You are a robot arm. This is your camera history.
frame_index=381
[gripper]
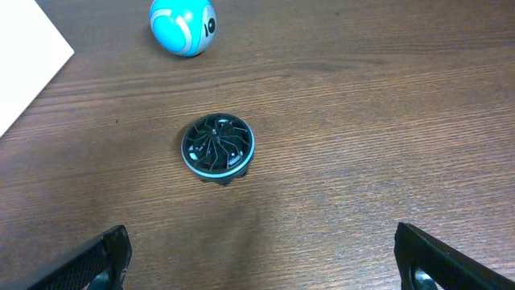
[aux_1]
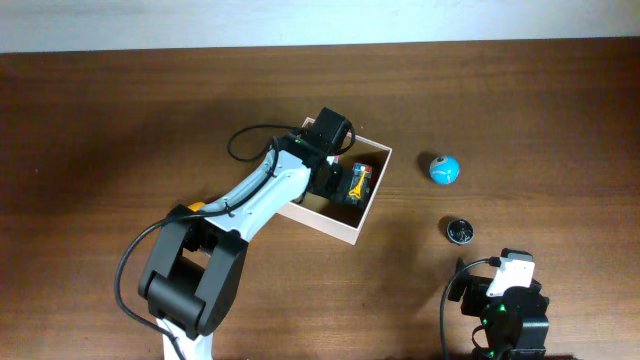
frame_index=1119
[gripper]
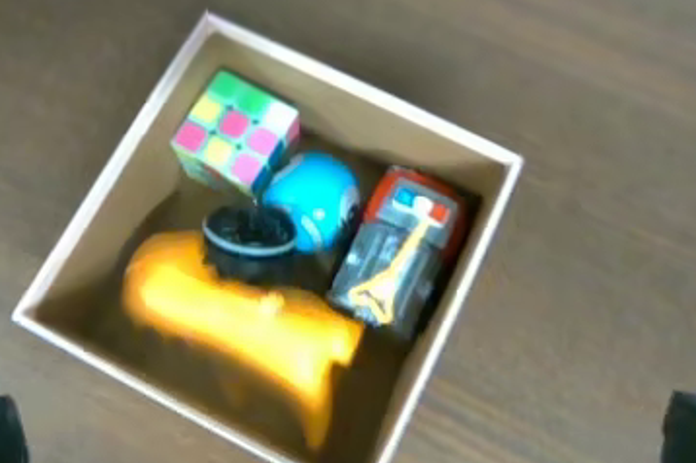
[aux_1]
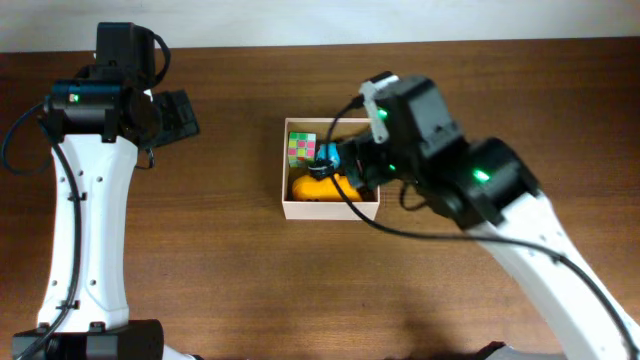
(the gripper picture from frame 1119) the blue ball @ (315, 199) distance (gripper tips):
274 millimeters
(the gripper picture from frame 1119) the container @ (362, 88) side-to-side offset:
right 18 millimeters
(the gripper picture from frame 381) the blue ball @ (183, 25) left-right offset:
left 62 millimeters
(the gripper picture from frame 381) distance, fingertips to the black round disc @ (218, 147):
99 millimeters
